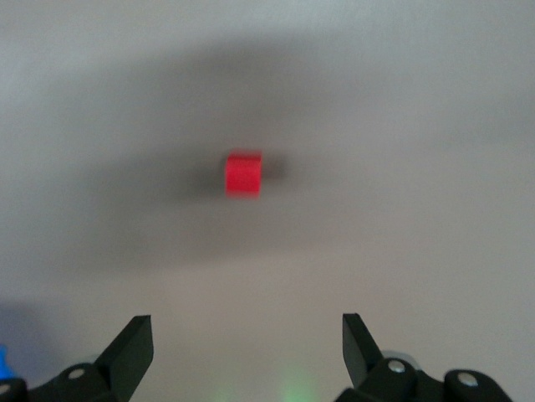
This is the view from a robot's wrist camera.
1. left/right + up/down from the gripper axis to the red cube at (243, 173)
Left 14 millimeters and up 69 millimeters.
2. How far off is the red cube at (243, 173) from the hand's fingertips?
184 millimeters.
